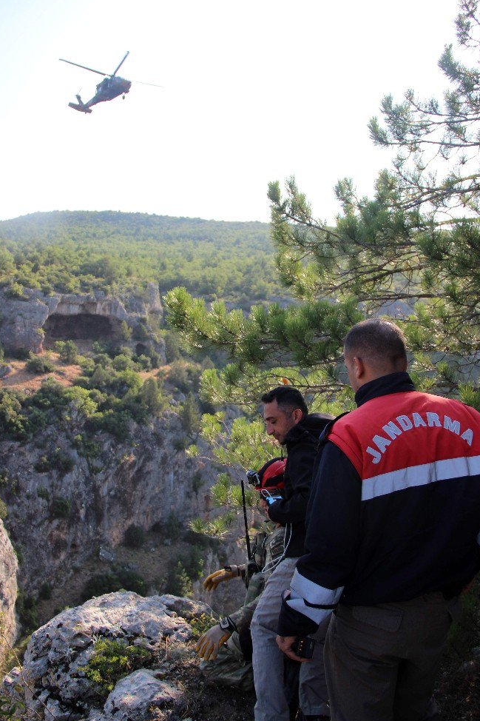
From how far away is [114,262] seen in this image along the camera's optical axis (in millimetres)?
41800

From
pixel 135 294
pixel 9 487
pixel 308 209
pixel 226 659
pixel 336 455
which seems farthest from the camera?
pixel 135 294

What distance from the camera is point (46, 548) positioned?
2146cm

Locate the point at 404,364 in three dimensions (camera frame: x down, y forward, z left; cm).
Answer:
(1, 165, -53)

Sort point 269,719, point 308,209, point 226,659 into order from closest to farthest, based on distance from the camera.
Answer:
point 269,719
point 226,659
point 308,209

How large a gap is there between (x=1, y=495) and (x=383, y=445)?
22906 millimetres

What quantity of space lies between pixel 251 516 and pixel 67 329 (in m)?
23.7

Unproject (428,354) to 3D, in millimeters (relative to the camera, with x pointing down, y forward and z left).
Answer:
(-49, 4444, -1637)

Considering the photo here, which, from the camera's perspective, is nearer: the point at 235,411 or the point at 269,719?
the point at 269,719

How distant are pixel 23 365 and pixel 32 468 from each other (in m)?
7.79

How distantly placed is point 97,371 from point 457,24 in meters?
27.3

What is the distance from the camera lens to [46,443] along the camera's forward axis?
23845mm

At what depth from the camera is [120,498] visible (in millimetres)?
25932

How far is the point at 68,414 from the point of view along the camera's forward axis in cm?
2564

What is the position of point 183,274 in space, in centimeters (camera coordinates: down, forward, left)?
(-831, 4939, 542)

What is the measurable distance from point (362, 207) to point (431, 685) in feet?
13.8

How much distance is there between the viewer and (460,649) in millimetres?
2786

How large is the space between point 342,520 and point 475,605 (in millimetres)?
2036

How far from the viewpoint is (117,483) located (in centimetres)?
2612

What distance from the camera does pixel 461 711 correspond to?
2436 mm

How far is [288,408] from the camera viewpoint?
2.44 m

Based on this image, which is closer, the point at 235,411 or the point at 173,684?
the point at 173,684

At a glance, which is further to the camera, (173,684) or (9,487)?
(9,487)
